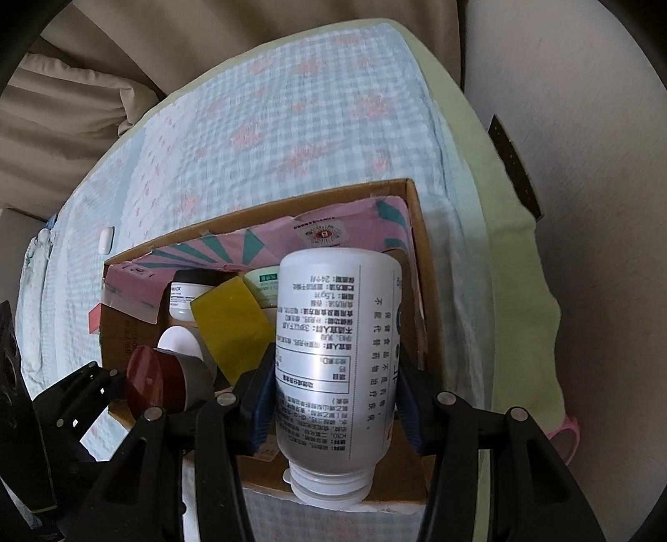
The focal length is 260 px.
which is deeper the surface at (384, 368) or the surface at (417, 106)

surface at (417, 106)

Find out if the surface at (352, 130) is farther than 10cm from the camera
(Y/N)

Y

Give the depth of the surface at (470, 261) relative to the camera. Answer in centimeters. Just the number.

18.7

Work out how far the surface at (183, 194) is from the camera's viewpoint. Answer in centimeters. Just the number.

30.5

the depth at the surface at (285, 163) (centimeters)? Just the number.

25.6

